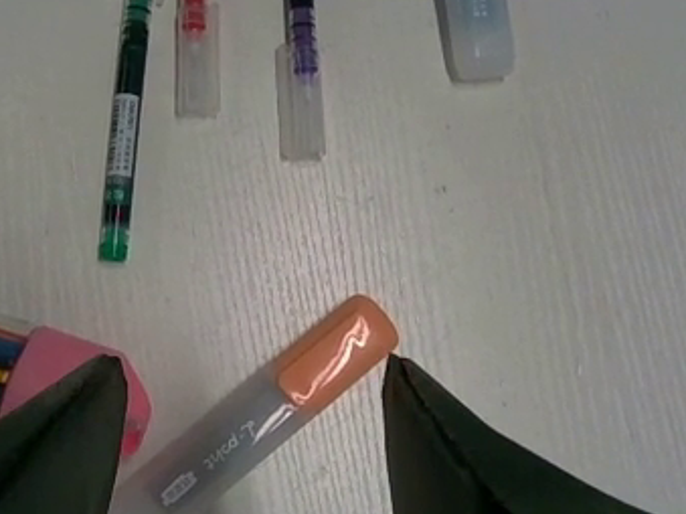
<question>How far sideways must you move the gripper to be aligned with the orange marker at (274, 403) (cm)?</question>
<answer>0.2 right</answer>
